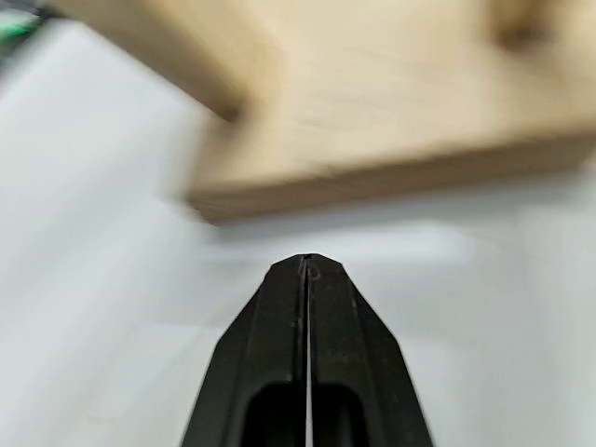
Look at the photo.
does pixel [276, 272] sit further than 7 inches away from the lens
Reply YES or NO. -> NO
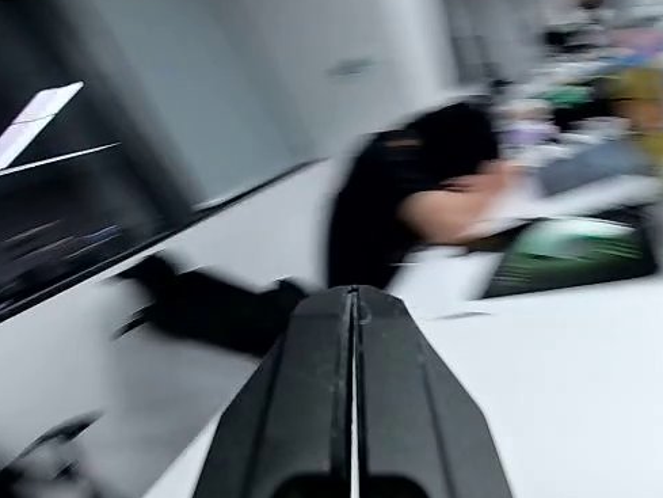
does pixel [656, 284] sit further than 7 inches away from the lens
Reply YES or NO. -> YES
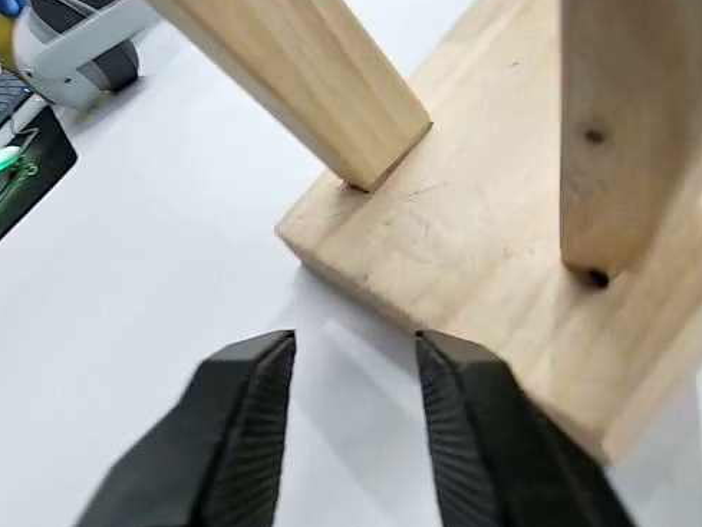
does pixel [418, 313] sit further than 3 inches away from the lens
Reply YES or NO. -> YES
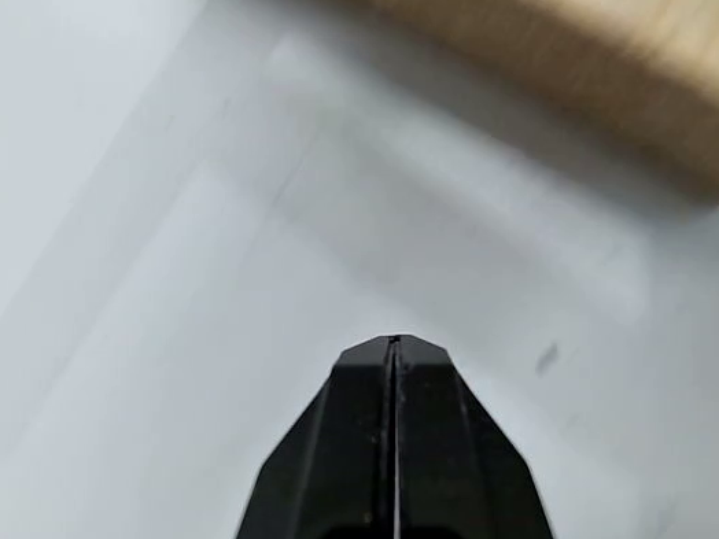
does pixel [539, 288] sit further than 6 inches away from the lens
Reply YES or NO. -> NO
